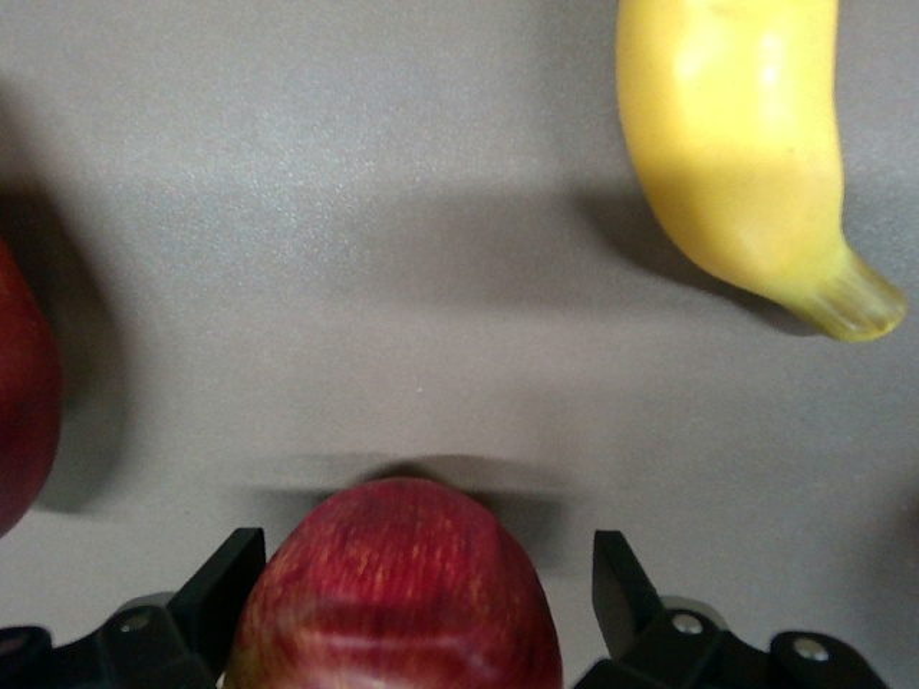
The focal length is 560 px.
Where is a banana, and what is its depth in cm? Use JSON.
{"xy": [725, 96], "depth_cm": 10.3}
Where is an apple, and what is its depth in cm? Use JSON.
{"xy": [399, 587], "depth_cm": 10.9}
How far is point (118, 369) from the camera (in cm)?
15.6
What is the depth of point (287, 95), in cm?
13.7
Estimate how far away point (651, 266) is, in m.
0.141
